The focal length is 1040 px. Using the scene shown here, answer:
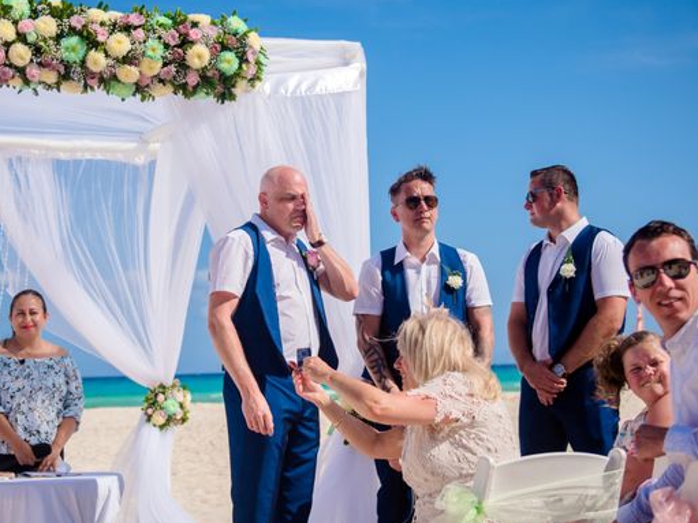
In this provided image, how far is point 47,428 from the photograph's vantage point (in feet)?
16.8

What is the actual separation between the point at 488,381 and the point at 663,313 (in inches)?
33.7

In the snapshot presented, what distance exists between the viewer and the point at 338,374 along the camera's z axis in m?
3.09

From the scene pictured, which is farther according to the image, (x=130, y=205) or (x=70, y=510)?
(x=130, y=205)

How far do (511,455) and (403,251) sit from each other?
67.4 inches

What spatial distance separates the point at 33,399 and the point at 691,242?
365 centimetres

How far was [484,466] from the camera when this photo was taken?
261 cm

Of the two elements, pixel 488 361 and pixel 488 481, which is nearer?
pixel 488 481

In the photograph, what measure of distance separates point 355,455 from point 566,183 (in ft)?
5.39

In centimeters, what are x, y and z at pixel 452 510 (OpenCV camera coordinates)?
(27, 63, 268)

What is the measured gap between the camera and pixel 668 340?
2305 mm

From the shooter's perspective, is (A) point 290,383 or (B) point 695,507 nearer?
(B) point 695,507

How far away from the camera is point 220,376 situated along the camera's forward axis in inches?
1641

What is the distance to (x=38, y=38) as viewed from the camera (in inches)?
186

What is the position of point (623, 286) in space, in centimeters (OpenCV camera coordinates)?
(116, 10, 442)

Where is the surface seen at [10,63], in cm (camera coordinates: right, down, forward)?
(-152, -89, 464)

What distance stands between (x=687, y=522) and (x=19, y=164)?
4871mm

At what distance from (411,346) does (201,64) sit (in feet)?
7.26

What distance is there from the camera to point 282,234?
4269 mm

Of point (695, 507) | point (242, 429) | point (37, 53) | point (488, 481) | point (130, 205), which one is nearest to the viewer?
point (695, 507)

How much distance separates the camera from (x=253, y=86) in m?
5.00

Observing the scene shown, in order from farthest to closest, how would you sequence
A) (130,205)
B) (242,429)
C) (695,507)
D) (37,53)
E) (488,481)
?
1. (130,205)
2. (37,53)
3. (242,429)
4. (488,481)
5. (695,507)

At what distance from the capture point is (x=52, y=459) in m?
5.07
